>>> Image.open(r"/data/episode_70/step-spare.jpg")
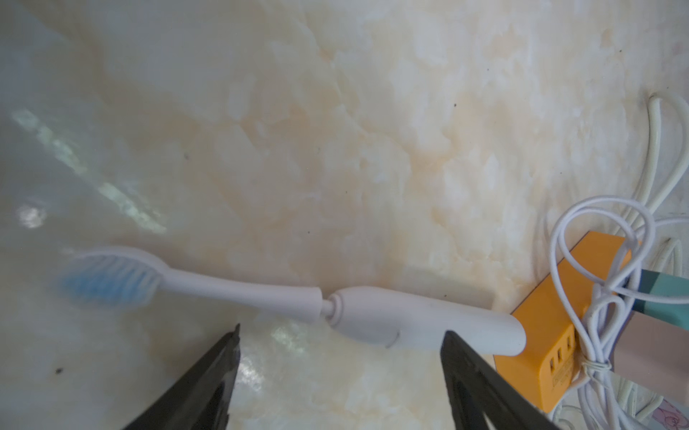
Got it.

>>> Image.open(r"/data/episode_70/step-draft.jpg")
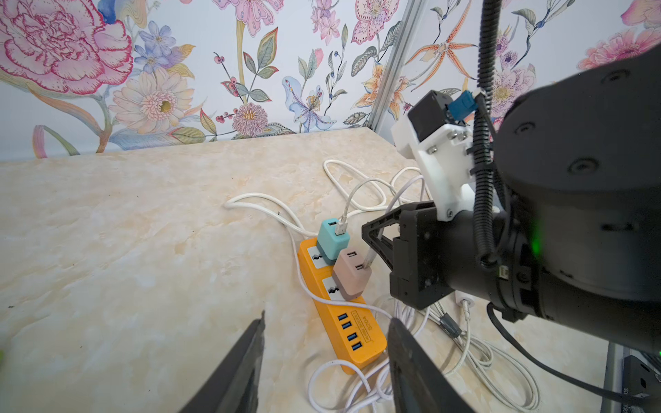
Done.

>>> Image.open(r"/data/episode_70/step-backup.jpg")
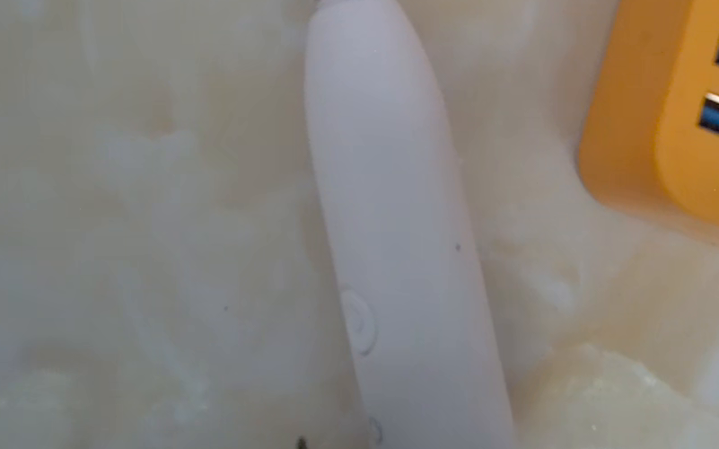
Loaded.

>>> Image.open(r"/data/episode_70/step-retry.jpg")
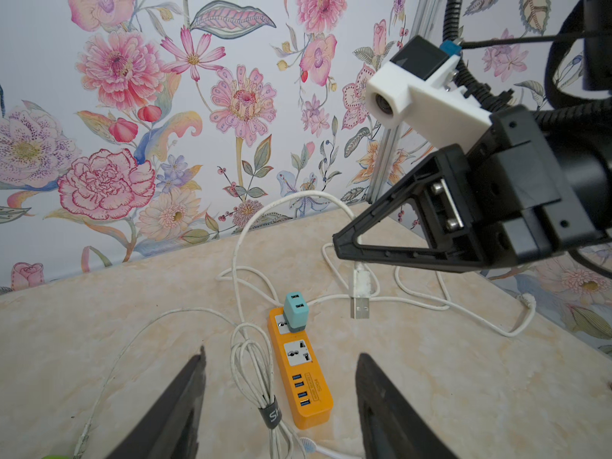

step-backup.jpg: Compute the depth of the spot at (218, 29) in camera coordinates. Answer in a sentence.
It's 11cm away.
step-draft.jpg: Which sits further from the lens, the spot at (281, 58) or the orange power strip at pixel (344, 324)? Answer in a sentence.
That's the spot at (281, 58).
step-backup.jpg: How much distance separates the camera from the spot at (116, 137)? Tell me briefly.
Roughly 11cm from the viewpoint.
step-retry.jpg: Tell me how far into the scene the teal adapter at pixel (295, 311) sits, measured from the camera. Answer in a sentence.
Its depth is about 39cm.
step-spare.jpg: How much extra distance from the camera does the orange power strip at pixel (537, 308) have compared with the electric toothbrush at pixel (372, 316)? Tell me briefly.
8cm behind.
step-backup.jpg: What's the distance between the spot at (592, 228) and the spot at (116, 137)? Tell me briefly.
Estimated: 9cm.
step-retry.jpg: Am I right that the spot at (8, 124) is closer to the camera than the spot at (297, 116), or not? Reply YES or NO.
YES.
